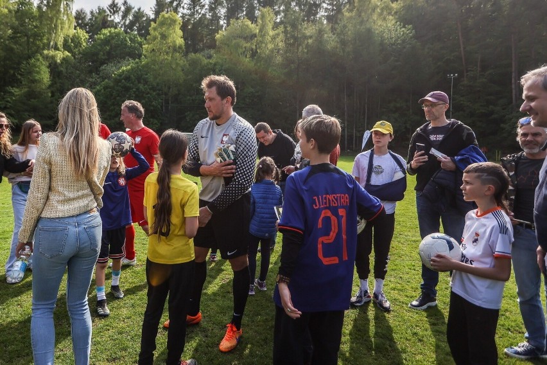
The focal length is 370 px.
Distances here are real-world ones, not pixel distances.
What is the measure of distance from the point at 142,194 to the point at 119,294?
149 cm

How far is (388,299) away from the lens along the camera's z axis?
15.8ft

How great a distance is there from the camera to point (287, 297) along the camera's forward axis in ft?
7.59

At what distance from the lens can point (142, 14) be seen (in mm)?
65438

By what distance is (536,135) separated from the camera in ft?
10.8

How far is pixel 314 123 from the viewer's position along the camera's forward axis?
249 cm

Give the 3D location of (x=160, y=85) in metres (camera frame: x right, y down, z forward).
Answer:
(-13.10, -11.24, 43.31)

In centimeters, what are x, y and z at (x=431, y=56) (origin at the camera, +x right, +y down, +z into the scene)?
(1769, -1410, 4162)

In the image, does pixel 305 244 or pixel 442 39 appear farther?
pixel 442 39

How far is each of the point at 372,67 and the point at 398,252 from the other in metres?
37.7

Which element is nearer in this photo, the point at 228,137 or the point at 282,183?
the point at 228,137

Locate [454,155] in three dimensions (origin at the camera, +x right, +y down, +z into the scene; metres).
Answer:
(2.08, -0.31, 4.28)

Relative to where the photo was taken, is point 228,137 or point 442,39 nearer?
point 228,137

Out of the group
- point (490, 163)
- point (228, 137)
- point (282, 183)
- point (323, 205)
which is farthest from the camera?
point (282, 183)

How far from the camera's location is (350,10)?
42469 millimetres

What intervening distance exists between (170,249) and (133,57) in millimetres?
55124

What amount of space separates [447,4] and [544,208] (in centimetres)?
4799

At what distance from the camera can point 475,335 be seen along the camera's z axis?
2.70m

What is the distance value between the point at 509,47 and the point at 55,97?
4806cm

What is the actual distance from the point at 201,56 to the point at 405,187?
44.6m

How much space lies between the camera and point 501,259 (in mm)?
2611

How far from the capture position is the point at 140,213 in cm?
554

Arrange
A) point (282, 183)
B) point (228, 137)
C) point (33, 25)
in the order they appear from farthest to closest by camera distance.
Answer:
point (33, 25) → point (282, 183) → point (228, 137)
